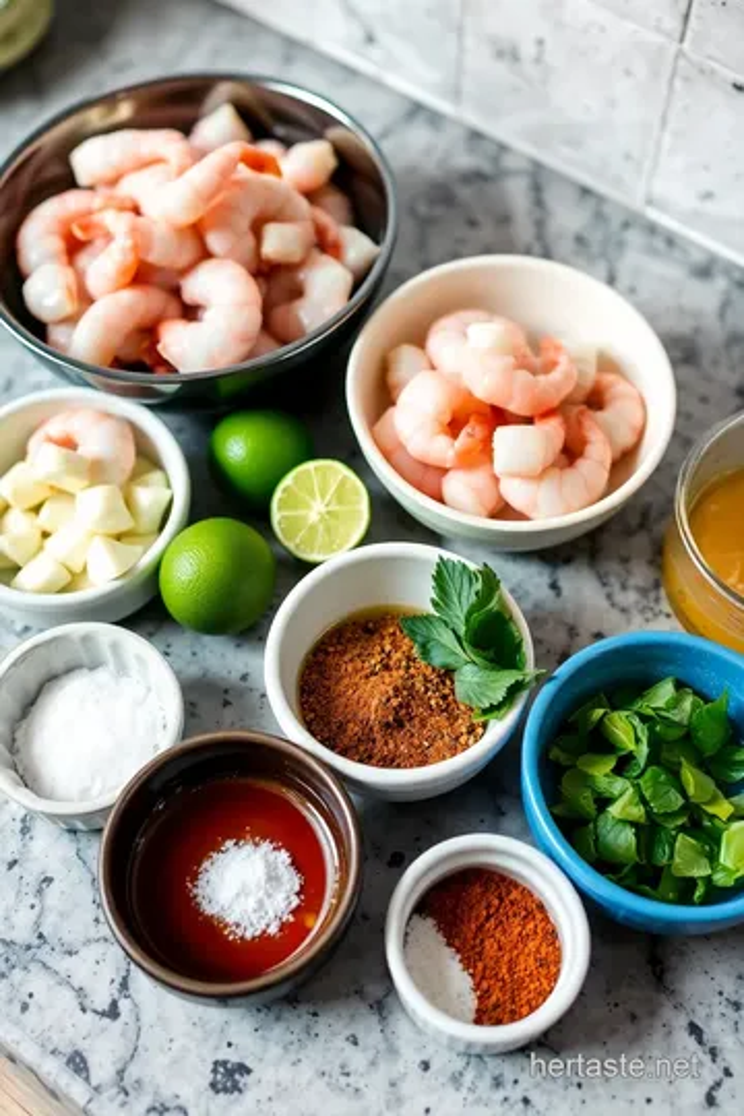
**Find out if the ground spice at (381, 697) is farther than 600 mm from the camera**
Yes.

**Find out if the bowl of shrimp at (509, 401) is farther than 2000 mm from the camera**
No.

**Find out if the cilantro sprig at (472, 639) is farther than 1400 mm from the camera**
No.

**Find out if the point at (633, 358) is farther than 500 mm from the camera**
Yes.

